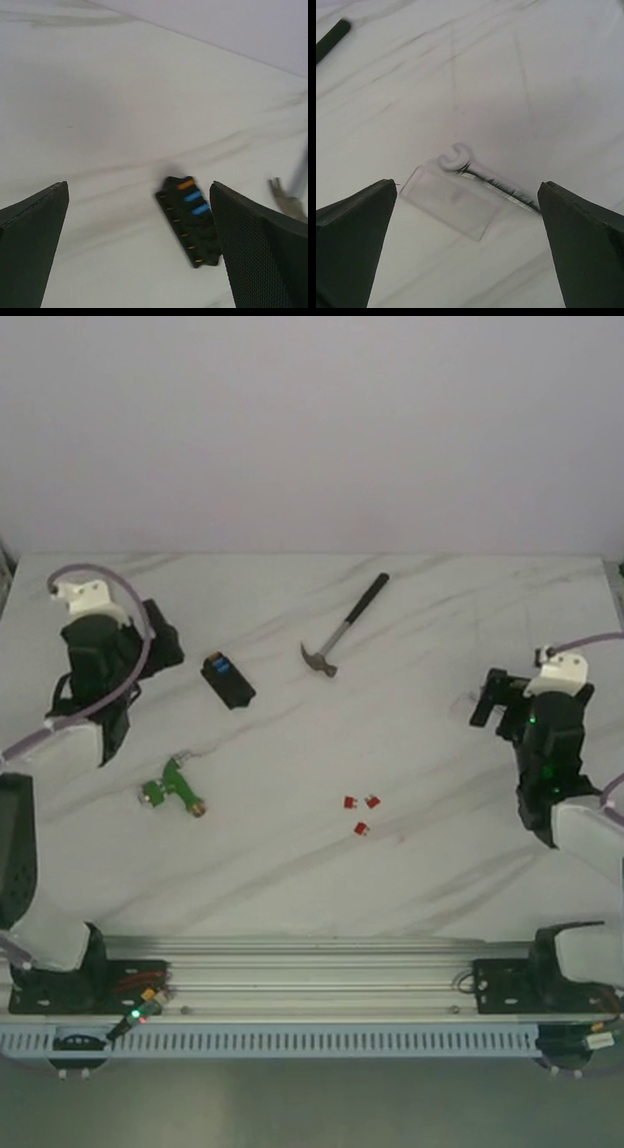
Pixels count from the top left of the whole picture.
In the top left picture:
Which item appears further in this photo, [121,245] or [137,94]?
[137,94]

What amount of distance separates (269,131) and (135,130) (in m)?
0.216

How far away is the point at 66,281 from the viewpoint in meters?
0.233

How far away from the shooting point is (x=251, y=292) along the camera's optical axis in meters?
0.097

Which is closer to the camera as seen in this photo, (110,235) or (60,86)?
(110,235)

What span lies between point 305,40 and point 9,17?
460 mm

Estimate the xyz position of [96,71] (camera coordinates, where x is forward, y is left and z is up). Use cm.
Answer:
(32.8, 7.6, 10.9)

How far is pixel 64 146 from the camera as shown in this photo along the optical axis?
0.913ft

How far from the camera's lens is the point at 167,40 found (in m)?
0.391

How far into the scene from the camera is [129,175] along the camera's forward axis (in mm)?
293

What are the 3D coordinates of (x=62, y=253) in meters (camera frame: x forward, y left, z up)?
(0.240, 0.090, -0.097)

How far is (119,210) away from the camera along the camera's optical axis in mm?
274

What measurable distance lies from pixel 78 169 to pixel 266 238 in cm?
22.4

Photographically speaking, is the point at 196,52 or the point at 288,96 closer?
the point at 196,52

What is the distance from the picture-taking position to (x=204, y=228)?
0.897ft

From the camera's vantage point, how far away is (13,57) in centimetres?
29.5

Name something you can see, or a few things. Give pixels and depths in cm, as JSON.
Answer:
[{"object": "hammer", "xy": [305, 176], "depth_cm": 37.6}, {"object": "fuse box", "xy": [190, 219], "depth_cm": 27.2}]

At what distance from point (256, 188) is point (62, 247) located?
25.7 centimetres
